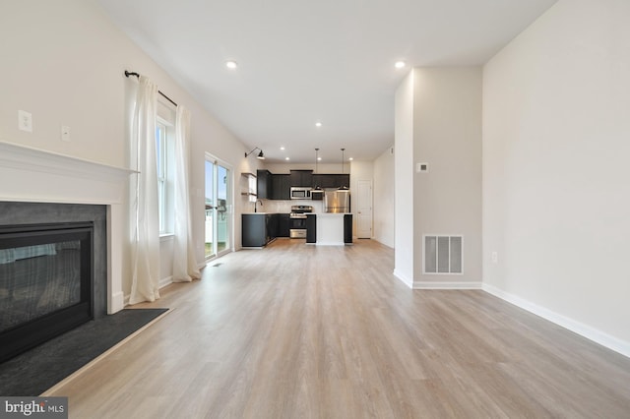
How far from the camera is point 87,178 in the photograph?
2.18 m

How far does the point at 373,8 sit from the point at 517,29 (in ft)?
5.04

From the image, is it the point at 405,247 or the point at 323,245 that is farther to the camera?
the point at 323,245

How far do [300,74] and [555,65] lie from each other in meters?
2.62

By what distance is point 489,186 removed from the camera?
319cm

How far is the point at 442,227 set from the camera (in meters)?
3.35

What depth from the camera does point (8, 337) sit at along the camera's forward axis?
5.45 feet

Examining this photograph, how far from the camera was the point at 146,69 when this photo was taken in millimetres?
3047

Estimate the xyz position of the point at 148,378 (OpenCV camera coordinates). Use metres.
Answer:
(-0.96, 0.97, 1.52)

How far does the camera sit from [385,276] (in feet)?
12.9

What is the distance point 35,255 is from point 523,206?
13.8ft

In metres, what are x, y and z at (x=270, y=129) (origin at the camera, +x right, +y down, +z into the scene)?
(-0.99, -1.77, 5.86)

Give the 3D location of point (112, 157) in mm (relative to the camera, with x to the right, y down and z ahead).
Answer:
(-1946, -497, 2551)

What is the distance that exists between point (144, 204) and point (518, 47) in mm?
4230

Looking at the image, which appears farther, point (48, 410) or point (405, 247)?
point (405, 247)

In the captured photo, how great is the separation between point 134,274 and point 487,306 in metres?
3.63

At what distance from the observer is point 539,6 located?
233 cm

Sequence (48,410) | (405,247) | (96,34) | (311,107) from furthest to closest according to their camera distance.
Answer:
(311,107)
(405,247)
(96,34)
(48,410)

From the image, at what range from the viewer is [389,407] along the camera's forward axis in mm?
1287

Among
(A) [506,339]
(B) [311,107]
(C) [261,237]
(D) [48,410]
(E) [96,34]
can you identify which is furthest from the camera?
(C) [261,237]

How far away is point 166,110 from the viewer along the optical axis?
351 cm

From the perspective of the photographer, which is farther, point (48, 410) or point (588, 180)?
point (588, 180)

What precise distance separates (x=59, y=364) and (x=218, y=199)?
14.2ft
